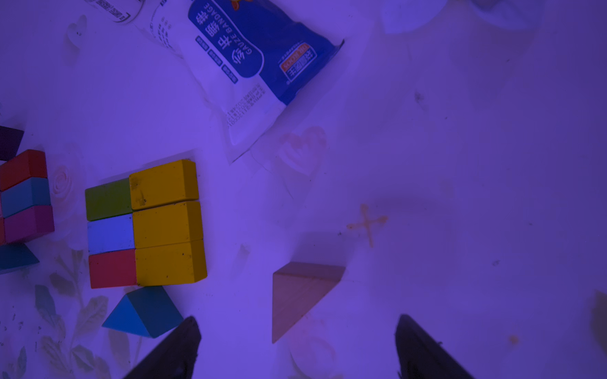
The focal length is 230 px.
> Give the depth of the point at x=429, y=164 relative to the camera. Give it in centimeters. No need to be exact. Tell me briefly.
That's 15 centimeters.
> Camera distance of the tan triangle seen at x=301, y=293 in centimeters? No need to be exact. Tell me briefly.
I'd say 14 centimeters.
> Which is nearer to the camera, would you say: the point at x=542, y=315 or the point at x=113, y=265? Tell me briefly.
The point at x=542, y=315, by the look of it.
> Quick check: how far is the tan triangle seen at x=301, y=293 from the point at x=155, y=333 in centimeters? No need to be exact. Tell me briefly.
Approximately 13 centimeters.
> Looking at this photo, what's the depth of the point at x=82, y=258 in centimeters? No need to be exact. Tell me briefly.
I'd estimate 24 centimeters.
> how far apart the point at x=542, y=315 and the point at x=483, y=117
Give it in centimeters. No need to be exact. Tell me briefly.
11 centimeters
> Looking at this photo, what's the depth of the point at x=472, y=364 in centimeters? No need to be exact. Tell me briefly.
About 14 centimeters from the camera.
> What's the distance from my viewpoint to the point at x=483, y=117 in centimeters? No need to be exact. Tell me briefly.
About 14 centimeters from the camera.
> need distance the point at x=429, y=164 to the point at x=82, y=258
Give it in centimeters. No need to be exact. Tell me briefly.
Roughly 34 centimeters.
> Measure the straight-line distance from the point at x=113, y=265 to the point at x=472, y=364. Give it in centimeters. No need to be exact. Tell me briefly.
Roughly 28 centimeters in a straight line.
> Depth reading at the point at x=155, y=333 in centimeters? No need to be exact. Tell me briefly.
Its depth is about 17 centimeters.
